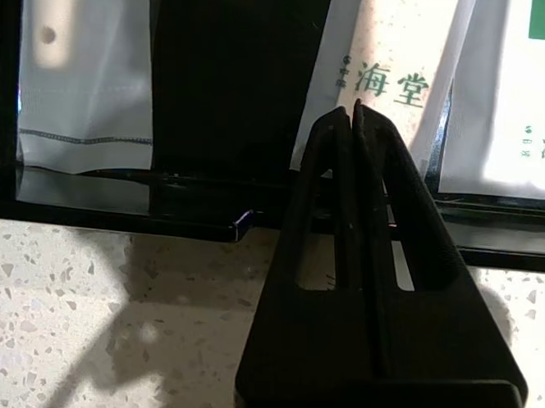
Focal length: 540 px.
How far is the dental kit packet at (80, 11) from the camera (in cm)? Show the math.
Actual size ≈ 3.7 cm
Edge pixels: (23, 10), (149, 13)
Apparent size = sqrt((149 - 23)^2 + (13 - 10)^2) = 126 px
Depth = focal length * actual size / apparent size = 540 * 3.7 / 126 = 15.9 cm
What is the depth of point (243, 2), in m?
0.16
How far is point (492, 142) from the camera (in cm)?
15.3
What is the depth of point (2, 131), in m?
0.16
